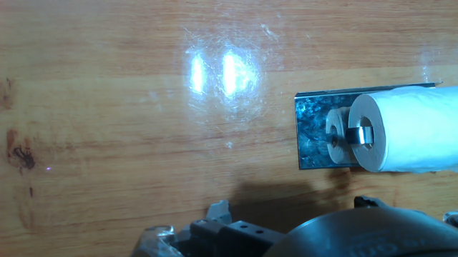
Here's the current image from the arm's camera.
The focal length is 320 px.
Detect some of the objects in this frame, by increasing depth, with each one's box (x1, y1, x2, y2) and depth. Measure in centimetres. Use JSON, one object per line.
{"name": "white toilet paper roll", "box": [349, 86, 458, 173], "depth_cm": 31.1}
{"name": "white toilet paper roll", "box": [326, 107, 357, 163], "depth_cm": 42.1}
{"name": "metal toilet paper holder", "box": [295, 83, 436, 169], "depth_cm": 42.1}

